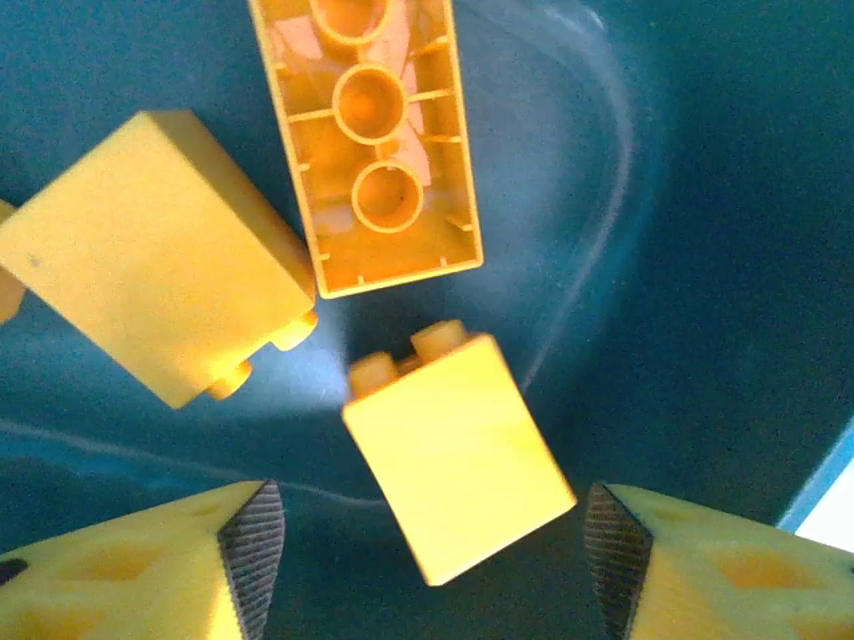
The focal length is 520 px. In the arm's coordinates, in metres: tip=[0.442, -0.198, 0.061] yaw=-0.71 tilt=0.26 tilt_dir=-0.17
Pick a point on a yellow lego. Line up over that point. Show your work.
Yellow lego: at (443, 430)
Spot straight below the gripper: (425, 483)
Gap right in the picture ≈ 0.004 m
Gap up in the picture ≈ 0.010 m
Picture right, in the arm's axes = (cos(yaw), sin(yaw)) = (cos(-0.71), sin(-0.71)) = (0.758, -0.652)
Picture up, in the arm's axes = (-sin(yaw), cos(yaw)) = (0.652, 0.758)
Move = gap right × picture right + gap up × picture up = 0.004 × (0.758, -0.652) + 0.010 × (0.652, 0.758) = (0.010, 0.005) m
Goal = tip + move = (0.442, -0.198) + (0.010, 0.005) = (0.452, -0.193) m
Length of the move = √(0.010² + 0.005²) = 0.011 m
Lined up before the move (within 0.02 m)? 0.011 < 0.02, so yes
